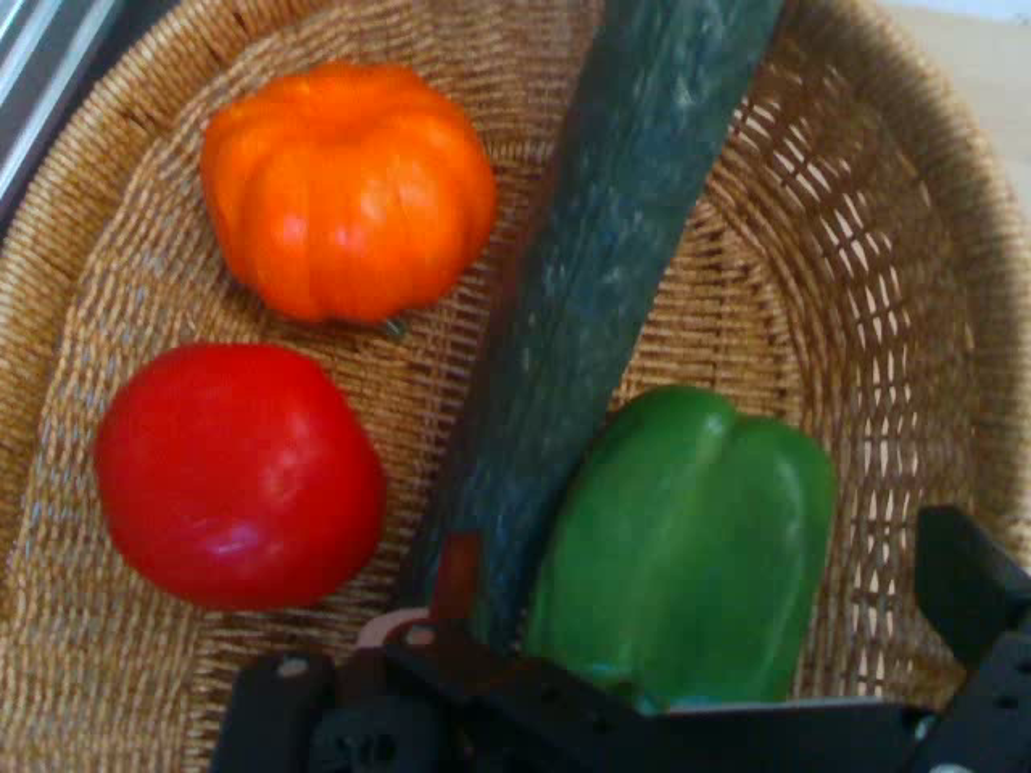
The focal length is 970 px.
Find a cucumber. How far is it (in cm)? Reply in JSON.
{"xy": [596, 306], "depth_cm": 23.8}
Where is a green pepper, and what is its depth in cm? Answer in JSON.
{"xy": [687, 538], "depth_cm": 22.6}
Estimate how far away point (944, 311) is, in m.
0.245
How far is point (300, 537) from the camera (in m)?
0.244
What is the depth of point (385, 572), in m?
0.295
